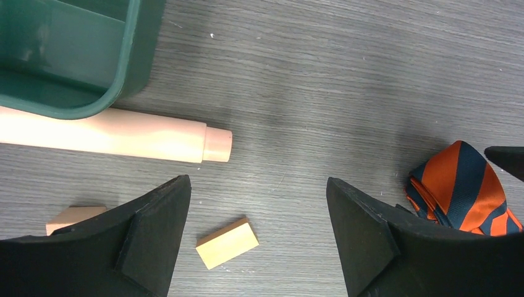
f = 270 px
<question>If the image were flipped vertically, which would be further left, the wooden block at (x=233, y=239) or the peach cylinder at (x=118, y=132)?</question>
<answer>The peach cylinder</answer>
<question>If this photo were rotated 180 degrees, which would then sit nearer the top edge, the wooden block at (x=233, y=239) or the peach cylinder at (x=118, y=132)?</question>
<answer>The wooden block</answer>
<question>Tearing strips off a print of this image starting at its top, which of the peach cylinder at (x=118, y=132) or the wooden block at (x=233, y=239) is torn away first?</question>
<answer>The peach cylinder</answer>
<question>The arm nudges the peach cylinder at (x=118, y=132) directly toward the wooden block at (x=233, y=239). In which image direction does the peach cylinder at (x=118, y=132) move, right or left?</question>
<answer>Right</answer>
